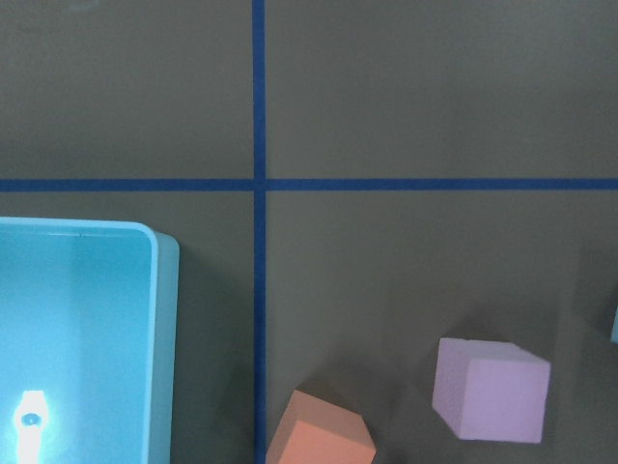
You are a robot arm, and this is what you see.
- distance camera pixel x=249, y=400
Measure in m. Number only.
= 0.378
- What's the camera's distance to the turquoise bin at x=78, y=329 in m? Number only.
= 0.367
- distance from camera to pixel x=292, y=83 in m? Number only.
= 0.376
- Does pixel x=228, y=245 appear closer to the camera than pixel x=154, y=267 in this picture?
= no
- What's the spatial distance between pixel x=292, y=83 and the turquoise bin at x=78, y=329 in m? Number only.
= 0.268
